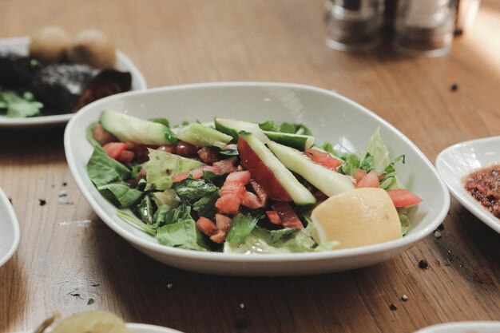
- what length is the lemon wedge
- 4.8 cm
- How much length does the mixed salad have?
- 20.9 cm
- If I'm looking through this camera, how far away is the lemon wedge?
- 50.5 cm
